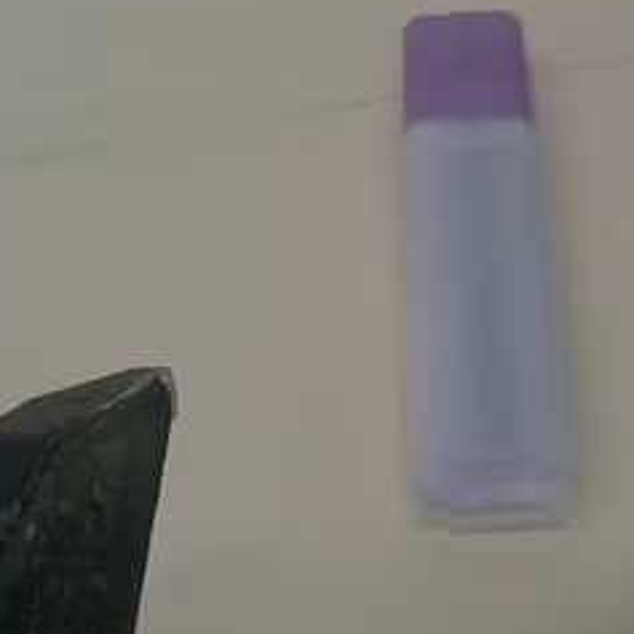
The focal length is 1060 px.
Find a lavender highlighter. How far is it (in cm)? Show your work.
Pixel: (477, 276)
Edges: (405, 273), (557, 268)
Size in pixels = √((557 - 405)² + (273 - 268)²) = 152 px
Physical size ≈ 2.9 cm
Depth = focal length × physical size / size in pixels = 1060 × 2.9 / 152 = 20.2 cm
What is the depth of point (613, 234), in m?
0.210
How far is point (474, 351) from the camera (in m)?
0.181
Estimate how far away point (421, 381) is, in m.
0.180
